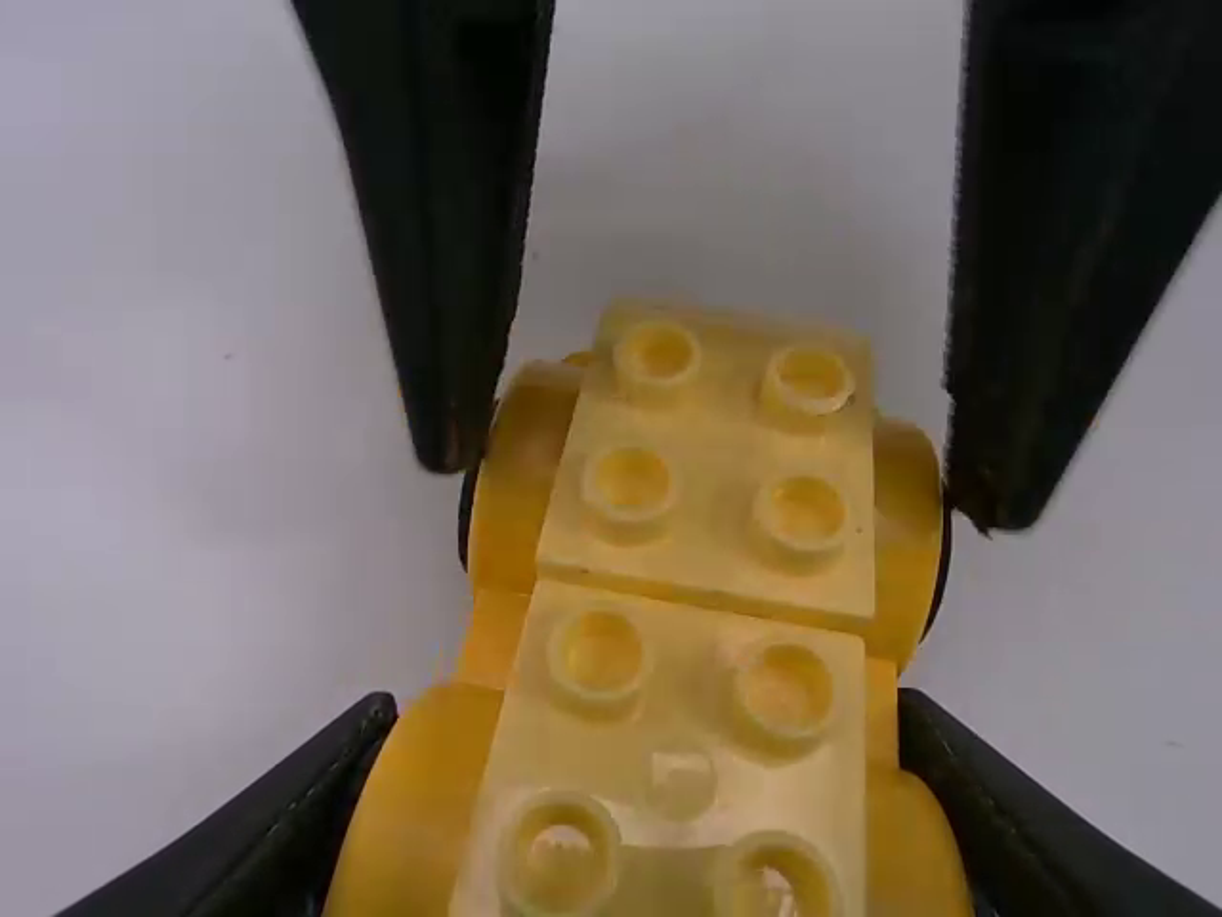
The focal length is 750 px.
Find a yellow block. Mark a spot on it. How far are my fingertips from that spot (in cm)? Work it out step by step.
Where the fingertips would meet: pixel (631, 736), depth ≈ 9.5 cm
Yellow block: pixel (676, 772), depth ≈ 6.0 cm
Ahead = object depth − fingertip depth = 6.0 − 9.5 = -3.5 cm
Right of the fingertips ≈ 0.4 cm
Down from the fingertips ≈ -1.0 cm
Distance = √(ahead² + right² + down²) = √((-3.5)² + 0.4² + (-1.0)²) = 3.7 cm
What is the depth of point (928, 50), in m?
0.209
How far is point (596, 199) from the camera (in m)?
0.168
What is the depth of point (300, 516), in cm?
12.1
